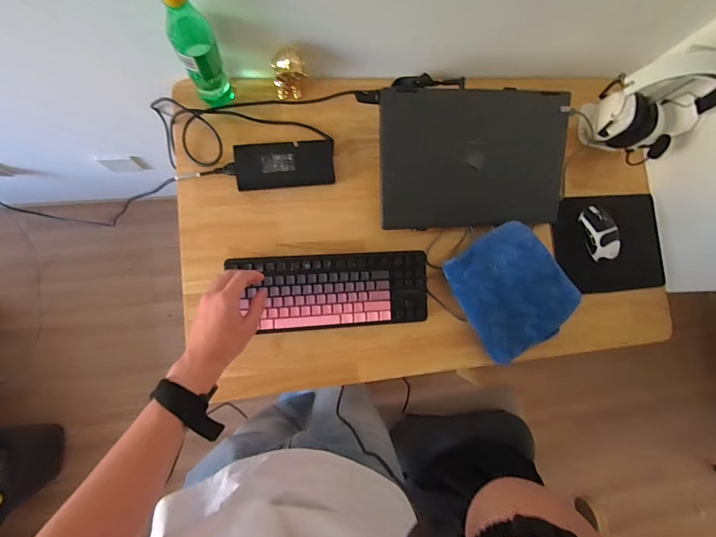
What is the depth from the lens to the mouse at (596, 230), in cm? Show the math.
Opposite edges: (591, 205), (610, 260)
Physical span across the line of sight ≈ 12.1 cm
Span in the image = √((610 - 591)² + (260 - 205)²) = 58 px
Focal length ≈ 350 px
Distance = focal length × physical span / span in the image = 350 × 12.1 / 58 = 73.0 cm
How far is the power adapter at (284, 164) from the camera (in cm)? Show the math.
Opposite edges: (234, 168), (333, 162)
Physical span across the line of sight ≈ 18.9 cm
Span in the image = √((333 - 234)² + (168 - 162)²) = 99 px
Distance = focal length × physical span / span in the image = 350 × 18.9 / 99 = 66.8 cm
